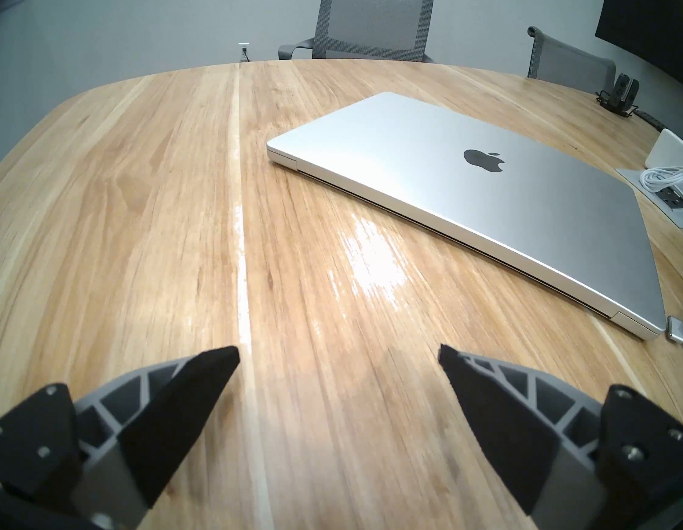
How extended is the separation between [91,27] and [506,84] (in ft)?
8.301

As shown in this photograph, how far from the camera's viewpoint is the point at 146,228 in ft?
0.611

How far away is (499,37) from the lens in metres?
2.003

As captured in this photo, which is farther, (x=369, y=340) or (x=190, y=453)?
(x=369, y=340)

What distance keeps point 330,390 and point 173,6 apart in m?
2.551

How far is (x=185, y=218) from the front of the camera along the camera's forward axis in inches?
7.68

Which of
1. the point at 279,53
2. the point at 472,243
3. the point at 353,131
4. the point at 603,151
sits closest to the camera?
the point at 472,243

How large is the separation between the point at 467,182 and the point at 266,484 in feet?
0.739

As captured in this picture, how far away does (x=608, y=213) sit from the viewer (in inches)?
8.55

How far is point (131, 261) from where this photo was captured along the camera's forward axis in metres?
0.165

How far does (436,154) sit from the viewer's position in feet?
0.821

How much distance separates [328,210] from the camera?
8.33 inches

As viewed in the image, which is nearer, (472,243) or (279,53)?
(472,243)

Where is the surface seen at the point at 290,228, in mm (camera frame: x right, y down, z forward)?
(-34, -24, 195)

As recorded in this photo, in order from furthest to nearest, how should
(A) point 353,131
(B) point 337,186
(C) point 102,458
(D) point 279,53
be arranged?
(D) point 279,53 → (A) point 353,131 → (B) point 337,186 → (C) point 102,458

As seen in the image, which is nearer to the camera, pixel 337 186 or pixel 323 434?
pixel 323 434

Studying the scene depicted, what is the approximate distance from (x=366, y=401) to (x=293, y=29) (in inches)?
99.88

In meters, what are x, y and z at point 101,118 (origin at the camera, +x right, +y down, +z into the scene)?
(-0.306, -0.188, 0.325)

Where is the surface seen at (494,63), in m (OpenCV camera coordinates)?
(1.214, -1.610, 2.137)

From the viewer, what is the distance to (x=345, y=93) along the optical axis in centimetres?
40.8

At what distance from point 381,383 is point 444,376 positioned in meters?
0.030

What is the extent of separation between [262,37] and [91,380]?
8.176ft

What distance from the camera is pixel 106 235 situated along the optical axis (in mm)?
179
